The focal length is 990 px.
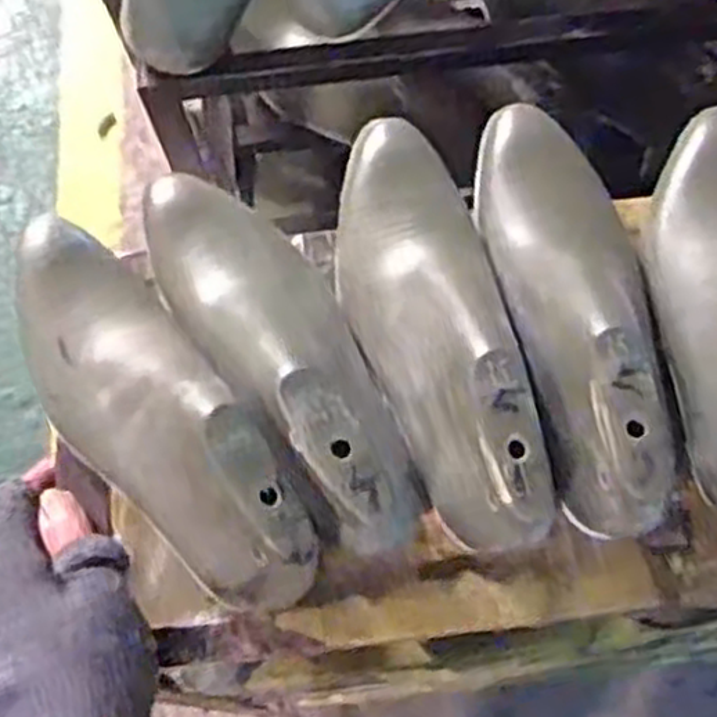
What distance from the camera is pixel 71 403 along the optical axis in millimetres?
494

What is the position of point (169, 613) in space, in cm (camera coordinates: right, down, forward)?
(-9.5, 12.8, 49.3)

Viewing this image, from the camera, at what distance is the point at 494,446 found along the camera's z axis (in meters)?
0.438

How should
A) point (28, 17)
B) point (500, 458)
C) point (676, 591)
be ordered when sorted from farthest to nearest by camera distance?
point (28, 17)
point (676, 591)
point (500, 458)

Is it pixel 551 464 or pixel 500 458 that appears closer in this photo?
pixel 500 458

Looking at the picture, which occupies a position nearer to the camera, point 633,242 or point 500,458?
point 500,458

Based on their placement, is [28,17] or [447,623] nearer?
[447,623]

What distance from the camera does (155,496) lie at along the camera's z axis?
1.556ft

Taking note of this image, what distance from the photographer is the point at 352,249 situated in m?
0.539

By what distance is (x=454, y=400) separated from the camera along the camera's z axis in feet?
1.510

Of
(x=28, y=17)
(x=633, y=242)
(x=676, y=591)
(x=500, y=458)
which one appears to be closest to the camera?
(x=500, y=458)

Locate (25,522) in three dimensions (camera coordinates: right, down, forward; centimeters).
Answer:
(-16.1, 8.0, 48.2)

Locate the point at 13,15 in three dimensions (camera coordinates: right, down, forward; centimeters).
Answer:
(-64.1, -63.5, 190.2)

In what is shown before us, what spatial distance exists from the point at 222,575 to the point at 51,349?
144mm

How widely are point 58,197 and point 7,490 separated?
1.326m

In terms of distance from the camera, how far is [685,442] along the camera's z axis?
1.663 ft

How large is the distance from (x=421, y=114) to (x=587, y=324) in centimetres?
42.7

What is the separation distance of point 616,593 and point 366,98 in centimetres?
52.0

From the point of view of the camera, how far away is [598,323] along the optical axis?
0.450 m

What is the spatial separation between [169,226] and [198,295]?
1.73 inches

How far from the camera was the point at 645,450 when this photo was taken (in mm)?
432

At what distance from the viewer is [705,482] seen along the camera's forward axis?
19.46 inches

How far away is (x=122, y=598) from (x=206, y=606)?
0.048m
